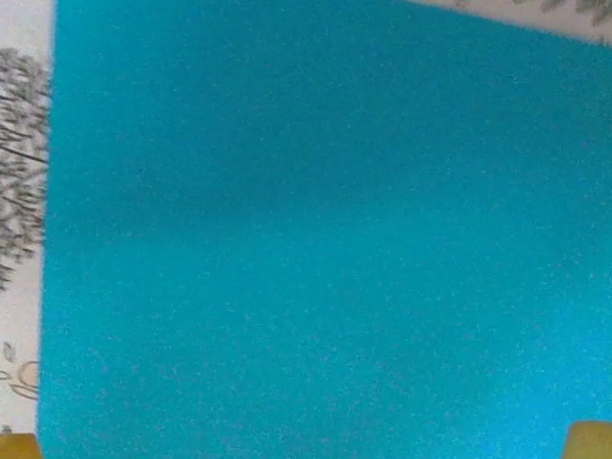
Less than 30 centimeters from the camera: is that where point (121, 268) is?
yes
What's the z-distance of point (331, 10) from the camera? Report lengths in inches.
around 5.6 inches
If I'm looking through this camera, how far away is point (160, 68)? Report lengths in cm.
around 13.2 centimeters
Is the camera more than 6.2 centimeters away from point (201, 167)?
yes
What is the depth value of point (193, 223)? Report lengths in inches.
around 5.5 inches
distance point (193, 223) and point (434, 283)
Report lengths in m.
around 0.075 meters
